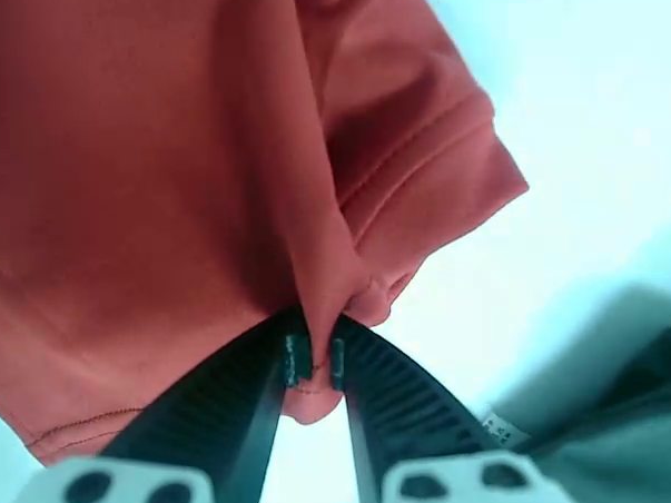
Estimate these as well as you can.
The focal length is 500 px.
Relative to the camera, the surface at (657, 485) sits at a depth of 14.8cm.
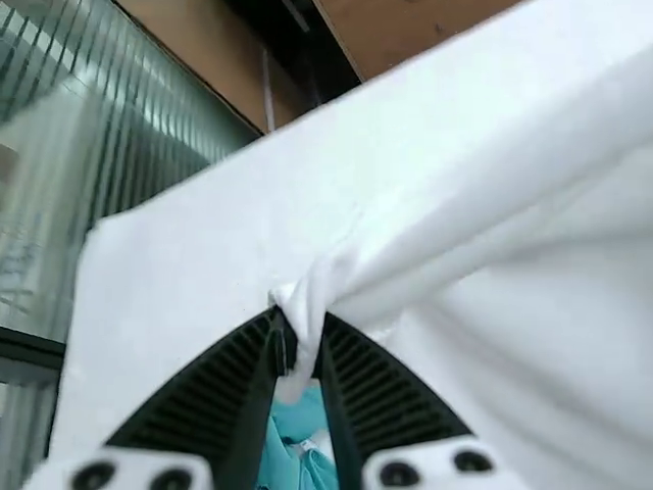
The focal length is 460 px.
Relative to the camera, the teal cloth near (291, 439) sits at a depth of 35.9cm.
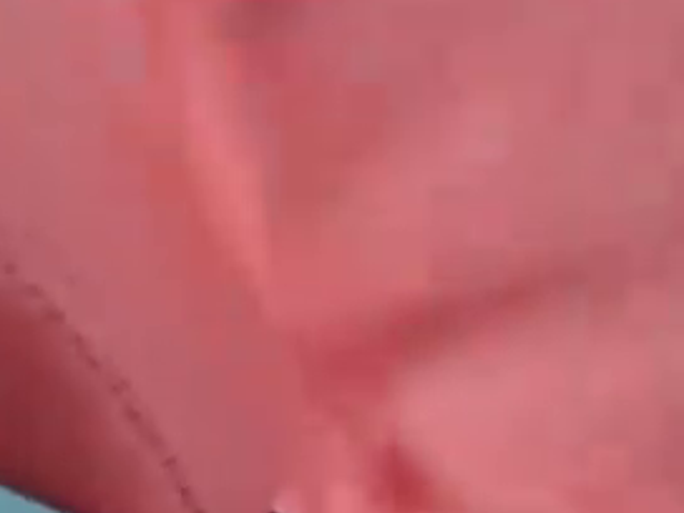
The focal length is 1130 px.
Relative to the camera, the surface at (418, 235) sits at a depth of 17.2cm.
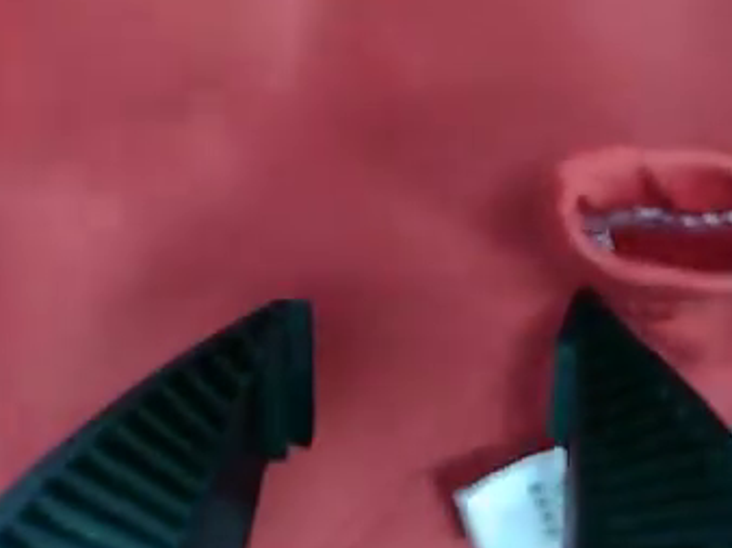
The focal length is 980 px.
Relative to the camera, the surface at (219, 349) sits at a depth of 12.0cm.
